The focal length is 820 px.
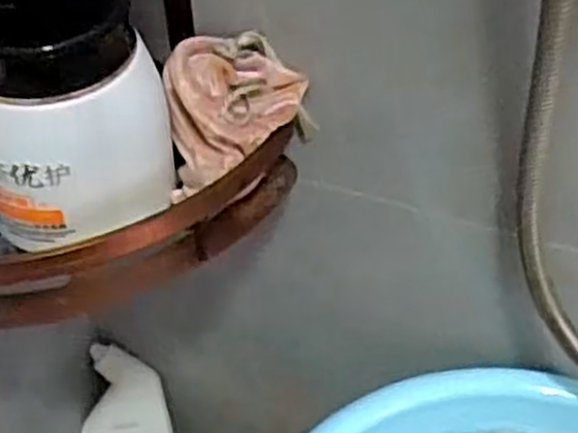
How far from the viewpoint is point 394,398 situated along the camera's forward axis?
549 mm

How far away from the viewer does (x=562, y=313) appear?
1.659ft

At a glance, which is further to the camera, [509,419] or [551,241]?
[509,419]

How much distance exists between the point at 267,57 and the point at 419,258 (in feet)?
0.613

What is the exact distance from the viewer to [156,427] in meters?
0.815

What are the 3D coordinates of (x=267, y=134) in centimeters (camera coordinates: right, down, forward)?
(-1.2, -4.6, 46.1)

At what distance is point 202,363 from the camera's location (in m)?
0.790

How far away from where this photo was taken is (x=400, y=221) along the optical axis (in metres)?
0.564

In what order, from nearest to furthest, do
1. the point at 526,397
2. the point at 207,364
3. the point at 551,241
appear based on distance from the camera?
the point at 551,241
the point at 526,397
the point at 207,364

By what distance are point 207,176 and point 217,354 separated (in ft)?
1.146

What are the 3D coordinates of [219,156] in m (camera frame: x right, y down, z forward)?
(-0.038, -0.033, 0.447)

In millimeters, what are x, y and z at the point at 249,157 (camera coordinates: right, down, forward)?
(-22, -33, 459)

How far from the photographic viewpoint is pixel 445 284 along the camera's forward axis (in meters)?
0.577

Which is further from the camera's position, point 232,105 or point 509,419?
point 509,419

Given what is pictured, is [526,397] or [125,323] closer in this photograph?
[526,397]

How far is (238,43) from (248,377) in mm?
394

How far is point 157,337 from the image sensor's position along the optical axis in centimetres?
78.9

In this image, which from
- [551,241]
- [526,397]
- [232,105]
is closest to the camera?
[232,105]

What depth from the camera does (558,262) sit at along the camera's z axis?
503 mm

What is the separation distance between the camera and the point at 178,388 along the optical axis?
81.4 centimetres

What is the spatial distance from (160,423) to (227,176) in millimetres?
441

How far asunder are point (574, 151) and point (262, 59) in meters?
0.185

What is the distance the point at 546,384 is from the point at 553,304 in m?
0.081
